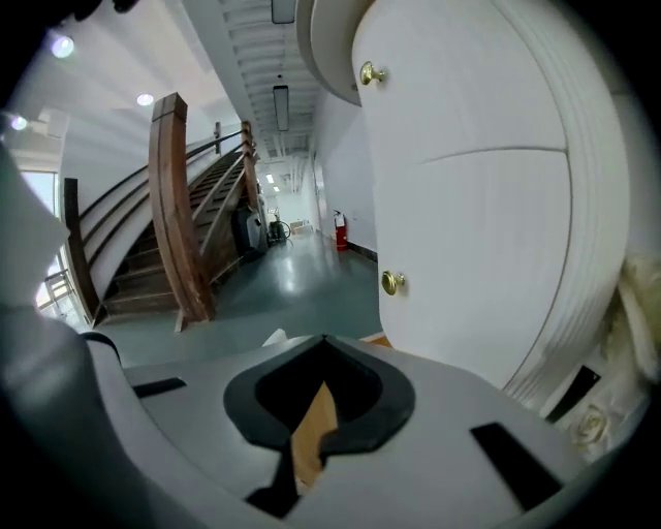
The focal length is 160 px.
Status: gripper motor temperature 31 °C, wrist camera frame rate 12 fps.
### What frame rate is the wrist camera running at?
12 fps.

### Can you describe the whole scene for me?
This is a wide fisheye view of a bright indoor hallway with white walls and a smooth grey-green floor. A wooden staircase rises on the left, white cabinet doors with brass knobs stand close on the right, and a red fire extinguisher sits by the wall farther back. Part of the pale gripper with a black piece fills the foreground.

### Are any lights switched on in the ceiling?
Yes, several round ceiling lights are glowing at the upper left.

### Work out how far the red fire extinguisher at x=340, y=232 is from the camera's viewpoint. [cm]
208 cm

